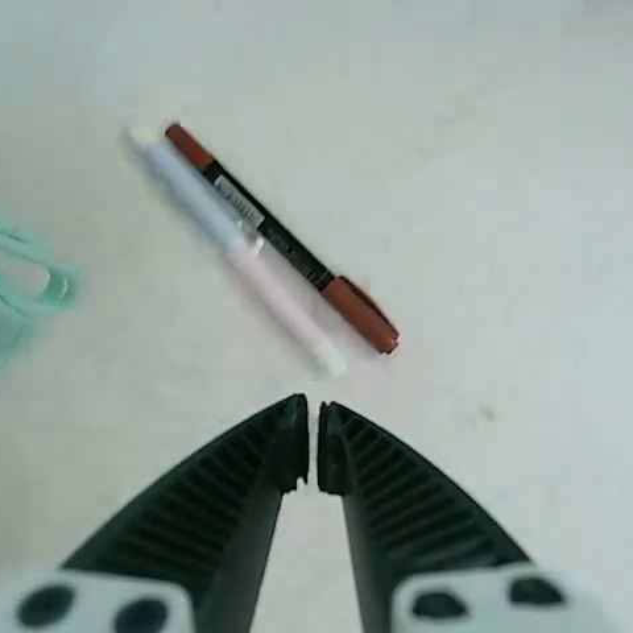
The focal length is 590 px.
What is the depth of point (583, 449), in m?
0.29
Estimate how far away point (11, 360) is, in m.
0.26
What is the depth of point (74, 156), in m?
0.28
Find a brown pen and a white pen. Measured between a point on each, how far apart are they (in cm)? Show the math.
Brown pen: at (282, 243), depth ≈ 28.5 cm
White pen: at (238, 252), depth ≈ 28.1 cm
Difference across the image ≈ 2.1 cm
Depth difference = 28.5 - 28.1 = 0.4 cm
Distance = √(difference across the image² + depth difference²) = √(2.1² + 0.4²) = 2.1 cm
